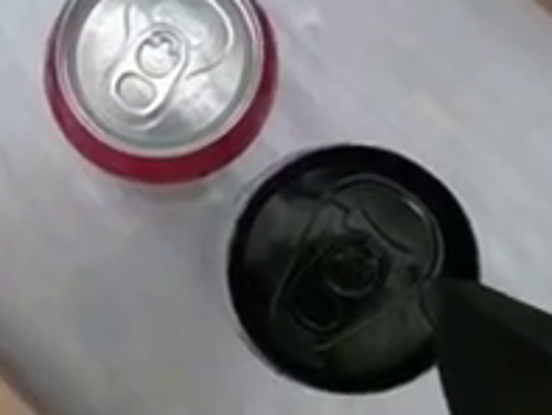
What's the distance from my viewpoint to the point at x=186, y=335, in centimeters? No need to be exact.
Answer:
36
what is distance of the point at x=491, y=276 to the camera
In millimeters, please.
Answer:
372
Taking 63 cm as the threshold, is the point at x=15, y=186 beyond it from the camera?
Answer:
No.
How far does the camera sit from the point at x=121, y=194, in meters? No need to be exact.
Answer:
0.36
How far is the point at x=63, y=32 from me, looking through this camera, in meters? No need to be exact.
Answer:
0.24
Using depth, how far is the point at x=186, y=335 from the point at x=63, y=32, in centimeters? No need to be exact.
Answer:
16
